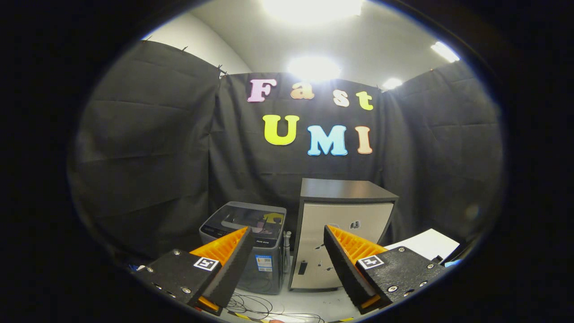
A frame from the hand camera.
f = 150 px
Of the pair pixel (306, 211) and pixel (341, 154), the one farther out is pixel (341, 154).
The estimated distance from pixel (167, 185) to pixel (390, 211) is 125.5 centimeters.
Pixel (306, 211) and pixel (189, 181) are 92.9 centimeters apart.
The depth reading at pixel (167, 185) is 72.5 centimeters.
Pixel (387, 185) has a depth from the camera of 113.3 centimeters.
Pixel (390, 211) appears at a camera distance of 45.0 centimeters.
